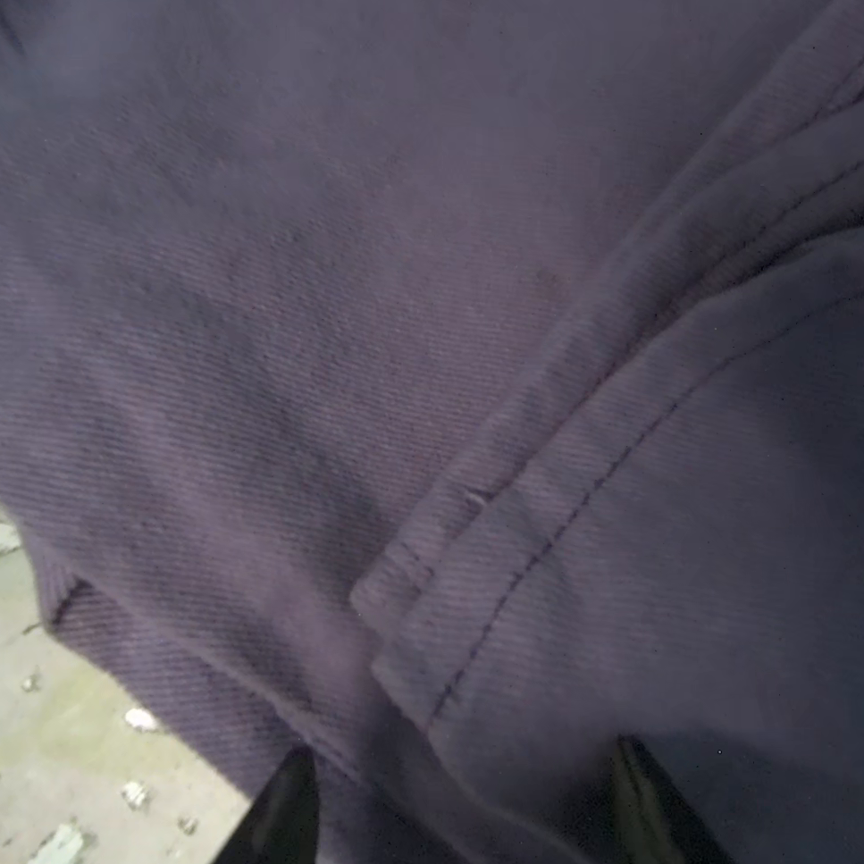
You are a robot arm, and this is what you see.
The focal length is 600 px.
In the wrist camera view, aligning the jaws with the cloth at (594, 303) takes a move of three centimetres right and six centimetres up.
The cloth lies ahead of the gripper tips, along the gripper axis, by four centimetres.
